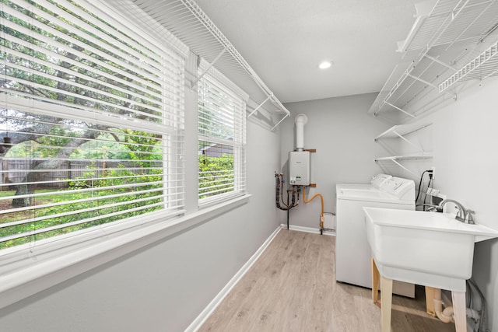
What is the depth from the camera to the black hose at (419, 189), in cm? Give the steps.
Opposite edges: (424, 171), (417, 204)
Real span across the line of sight ≈ 40.1 cm
Span in pixels = √((424 - 417)² + (204 - 171)²) = 34 px
Focal length ≈ 200 px
Distance = focal length · real span / span in pixels = 200 · 40.1 / 34 = 235.9 cm
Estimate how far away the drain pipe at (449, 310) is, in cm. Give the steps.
Opposite edges: (434, 292), (480, 318)
Real span across the line of sight ≈ 40.4 cm
Span in pixels = √((480 - 434)² + (318 - 292)²) = 53 px
Distance = focal length · real span / span in pixels = 200 · 40.4 / 53 = 152.5 cm
